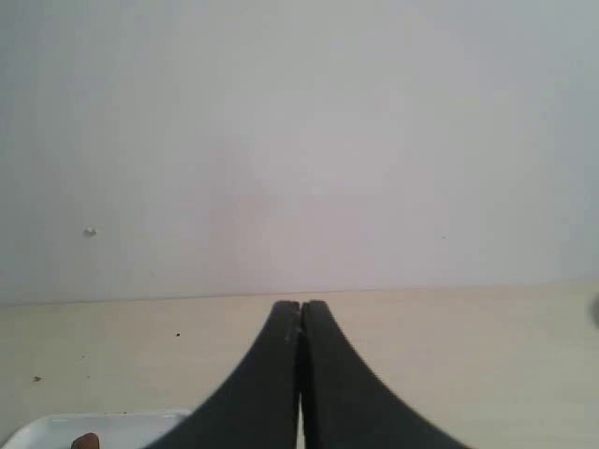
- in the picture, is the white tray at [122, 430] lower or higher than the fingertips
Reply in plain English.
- The white tray at [122, 430] is lower in the picture.
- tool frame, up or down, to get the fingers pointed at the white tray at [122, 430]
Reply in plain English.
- To aim directly at the white tray at [122, 430], the end effector must shift, in its own frame, down.
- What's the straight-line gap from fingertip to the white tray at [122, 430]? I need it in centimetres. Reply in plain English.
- The separation between the fingertips and the white tray at [122, 430] measures 42.9 cm.
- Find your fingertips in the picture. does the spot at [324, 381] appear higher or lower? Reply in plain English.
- In the picture, the spot at [324, 381] appears lower than the fingertips.
